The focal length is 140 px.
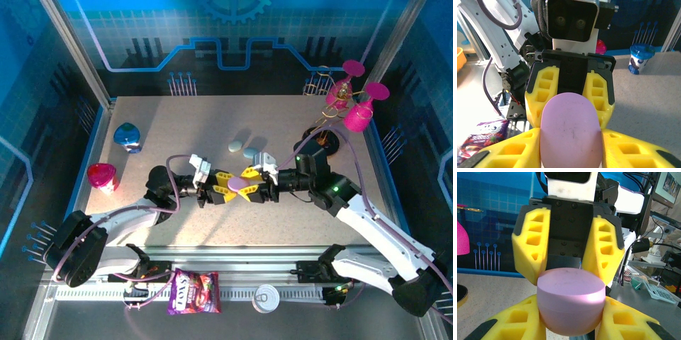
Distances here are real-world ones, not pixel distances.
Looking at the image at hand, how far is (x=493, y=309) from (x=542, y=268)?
453 millimetres

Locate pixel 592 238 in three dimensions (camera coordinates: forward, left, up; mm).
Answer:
(115, -20, 15)

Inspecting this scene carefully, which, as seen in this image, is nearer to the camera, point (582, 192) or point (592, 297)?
point (592, 297)

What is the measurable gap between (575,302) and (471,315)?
0.485 metres

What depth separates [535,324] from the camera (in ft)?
0.198

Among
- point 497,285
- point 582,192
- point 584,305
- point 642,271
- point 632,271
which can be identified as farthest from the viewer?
point 642,271

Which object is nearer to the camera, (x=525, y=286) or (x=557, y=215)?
(x=557, y=215)

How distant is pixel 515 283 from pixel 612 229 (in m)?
0.593

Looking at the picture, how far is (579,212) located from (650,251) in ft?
4.288

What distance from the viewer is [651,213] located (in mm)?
616

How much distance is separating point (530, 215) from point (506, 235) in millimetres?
613

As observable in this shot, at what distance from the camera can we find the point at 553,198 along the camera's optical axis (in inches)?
5.34

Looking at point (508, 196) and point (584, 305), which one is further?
point (508, 196)

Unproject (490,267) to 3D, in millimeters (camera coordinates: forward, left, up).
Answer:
(699, 404, -60)

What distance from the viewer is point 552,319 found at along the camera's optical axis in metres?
0.067

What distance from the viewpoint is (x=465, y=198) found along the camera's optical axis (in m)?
0.588

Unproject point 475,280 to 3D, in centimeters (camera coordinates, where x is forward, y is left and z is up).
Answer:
(58.9, 40.7, -10.5)

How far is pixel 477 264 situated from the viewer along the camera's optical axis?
2.254 feet

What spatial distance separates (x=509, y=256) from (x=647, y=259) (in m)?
1.155

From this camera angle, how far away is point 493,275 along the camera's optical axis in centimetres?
69.2

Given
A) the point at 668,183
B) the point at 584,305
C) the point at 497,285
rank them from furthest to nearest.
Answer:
the point at 668,183 > the point at 497,285 > the point at 584,305

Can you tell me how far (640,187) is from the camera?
2.030 feet

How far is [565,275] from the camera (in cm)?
8.8
